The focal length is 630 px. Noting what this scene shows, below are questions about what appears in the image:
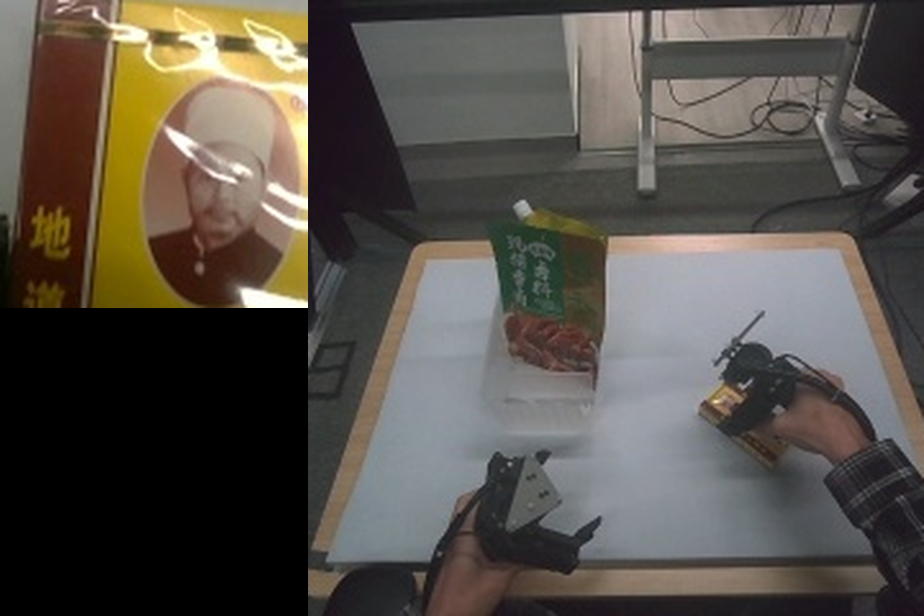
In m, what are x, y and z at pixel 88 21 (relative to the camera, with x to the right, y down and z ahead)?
(-0.008, -0.017, 0.083)

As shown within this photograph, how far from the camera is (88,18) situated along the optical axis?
0.083 m

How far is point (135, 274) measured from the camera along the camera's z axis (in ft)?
0.259

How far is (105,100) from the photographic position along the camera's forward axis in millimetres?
82

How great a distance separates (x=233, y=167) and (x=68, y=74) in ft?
0.079

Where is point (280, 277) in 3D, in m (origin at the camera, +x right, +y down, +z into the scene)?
(0.016, 0.016, 0.078)

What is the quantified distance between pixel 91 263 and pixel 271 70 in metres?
0.033

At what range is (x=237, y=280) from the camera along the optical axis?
78 mm

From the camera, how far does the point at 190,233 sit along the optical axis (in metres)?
0.079

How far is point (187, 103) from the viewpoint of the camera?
0.081m

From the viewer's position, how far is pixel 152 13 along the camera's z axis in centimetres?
8.2

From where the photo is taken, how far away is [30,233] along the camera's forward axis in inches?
3.17

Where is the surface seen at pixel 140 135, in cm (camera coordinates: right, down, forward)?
(-0.2, -0.2, 8.1)

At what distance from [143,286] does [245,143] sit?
2.2 cm

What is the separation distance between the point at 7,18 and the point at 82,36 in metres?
0.045

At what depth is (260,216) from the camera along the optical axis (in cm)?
7.9

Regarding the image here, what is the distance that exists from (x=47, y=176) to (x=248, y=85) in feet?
0.091

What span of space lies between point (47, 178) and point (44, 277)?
13mm
